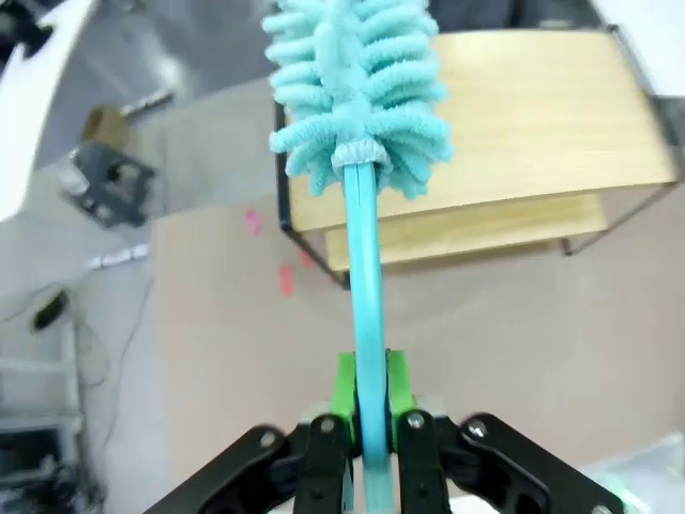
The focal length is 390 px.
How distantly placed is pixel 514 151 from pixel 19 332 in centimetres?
273.7

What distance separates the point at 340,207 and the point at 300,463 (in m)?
0.264

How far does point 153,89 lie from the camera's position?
81.15 inches

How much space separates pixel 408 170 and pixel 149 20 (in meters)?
3.220

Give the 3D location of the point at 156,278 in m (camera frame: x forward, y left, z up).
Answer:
(0.736, 0.390, -0.031)

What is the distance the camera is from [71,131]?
2.153 metres

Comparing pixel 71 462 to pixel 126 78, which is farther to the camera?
pixel 126 78

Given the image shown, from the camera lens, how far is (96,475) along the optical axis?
60.27 inches

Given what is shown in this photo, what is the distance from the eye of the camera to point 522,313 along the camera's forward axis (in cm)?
61.2

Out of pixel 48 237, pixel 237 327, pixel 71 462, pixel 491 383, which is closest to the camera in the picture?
pixel 491 383

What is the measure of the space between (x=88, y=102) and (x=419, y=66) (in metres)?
3.019

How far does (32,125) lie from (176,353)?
1.058m

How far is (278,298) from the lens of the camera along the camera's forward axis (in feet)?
2.249

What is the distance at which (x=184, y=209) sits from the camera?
5.917 feet

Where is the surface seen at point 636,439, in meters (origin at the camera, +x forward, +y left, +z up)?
(0.523, -0.539, -0.327)

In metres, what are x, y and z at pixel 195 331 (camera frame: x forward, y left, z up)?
(0.699, 0.289, -0.130)

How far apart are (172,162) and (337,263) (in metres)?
1.754

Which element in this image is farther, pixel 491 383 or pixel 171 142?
pixel 171 142

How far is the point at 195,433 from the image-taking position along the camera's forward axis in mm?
656

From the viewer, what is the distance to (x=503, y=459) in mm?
84

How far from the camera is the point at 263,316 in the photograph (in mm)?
683

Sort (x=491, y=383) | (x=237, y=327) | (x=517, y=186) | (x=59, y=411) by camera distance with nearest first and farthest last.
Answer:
(x=517, y=186)
(x=491, y=383)
(x=237, y=327)
(x=59, y=411)
